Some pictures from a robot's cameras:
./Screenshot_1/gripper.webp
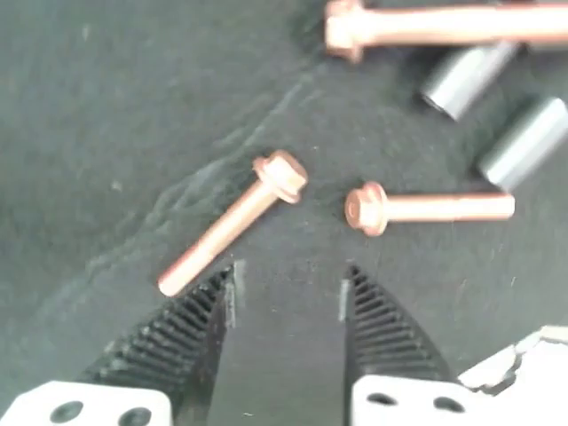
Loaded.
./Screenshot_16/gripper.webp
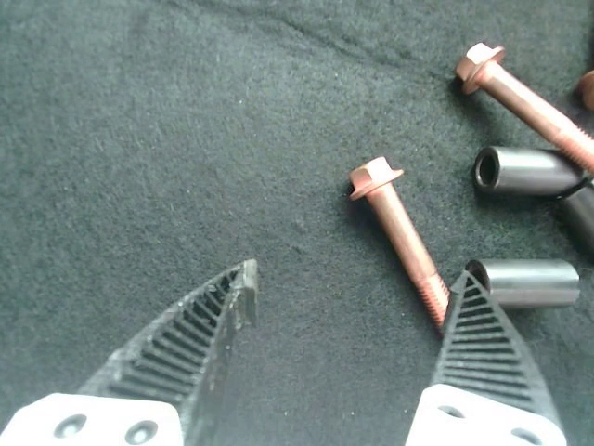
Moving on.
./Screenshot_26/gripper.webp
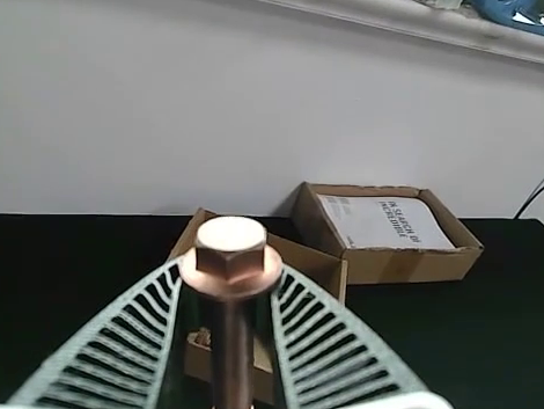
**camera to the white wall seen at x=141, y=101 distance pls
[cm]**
45.6 centimetres

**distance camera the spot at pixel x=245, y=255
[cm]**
11.6 centimetres

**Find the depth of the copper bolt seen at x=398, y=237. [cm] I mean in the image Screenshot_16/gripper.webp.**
15.1 centimetres

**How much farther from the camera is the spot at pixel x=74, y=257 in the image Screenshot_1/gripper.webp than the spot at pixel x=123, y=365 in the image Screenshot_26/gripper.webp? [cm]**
6.2 centimetres

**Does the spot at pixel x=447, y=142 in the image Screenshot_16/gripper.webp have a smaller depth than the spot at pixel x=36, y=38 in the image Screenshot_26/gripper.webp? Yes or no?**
yes

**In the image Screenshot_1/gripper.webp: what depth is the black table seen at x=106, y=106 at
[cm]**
12.3 centimetres

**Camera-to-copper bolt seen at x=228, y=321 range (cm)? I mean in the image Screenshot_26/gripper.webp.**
11.9 centimetres

